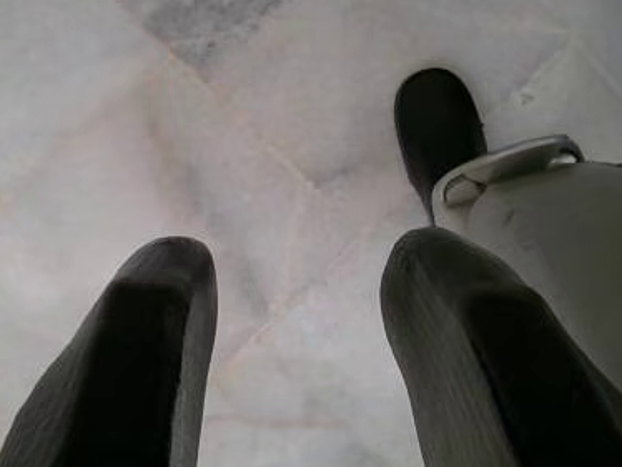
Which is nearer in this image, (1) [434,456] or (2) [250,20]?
(1) [434,456]

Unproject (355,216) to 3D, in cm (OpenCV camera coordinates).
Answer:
(4.1, -1.6, 65.7)

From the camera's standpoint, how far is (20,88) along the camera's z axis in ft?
2.139

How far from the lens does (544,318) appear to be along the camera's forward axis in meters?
0.075

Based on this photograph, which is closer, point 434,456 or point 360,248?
point 434,456

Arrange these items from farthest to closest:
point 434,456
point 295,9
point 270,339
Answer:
1. point 270,339
2. point 295,9
3. point 434,456

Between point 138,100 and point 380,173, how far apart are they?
9.58 inches

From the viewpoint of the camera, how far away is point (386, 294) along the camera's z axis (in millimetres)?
102

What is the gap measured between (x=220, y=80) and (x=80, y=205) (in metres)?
0.193

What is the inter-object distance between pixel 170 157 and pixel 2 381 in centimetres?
32.4

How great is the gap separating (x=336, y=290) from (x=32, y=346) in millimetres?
337

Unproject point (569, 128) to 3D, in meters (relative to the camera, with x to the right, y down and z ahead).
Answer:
(0.232, -0.095, 0.627)

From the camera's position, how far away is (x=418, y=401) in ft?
0.292

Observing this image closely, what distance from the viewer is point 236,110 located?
641 millimetres

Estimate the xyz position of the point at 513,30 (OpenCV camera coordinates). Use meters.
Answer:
(0.178, -0.180, 0.610)

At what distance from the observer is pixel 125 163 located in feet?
2.168

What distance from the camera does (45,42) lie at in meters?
0.640

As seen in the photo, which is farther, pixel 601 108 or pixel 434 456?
pixel 601 108

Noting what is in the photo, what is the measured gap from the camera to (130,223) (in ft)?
2.213

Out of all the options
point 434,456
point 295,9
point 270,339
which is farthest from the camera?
point 270,339

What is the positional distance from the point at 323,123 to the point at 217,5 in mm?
149

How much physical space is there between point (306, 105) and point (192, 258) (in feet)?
1.758

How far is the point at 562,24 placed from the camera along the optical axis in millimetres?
607
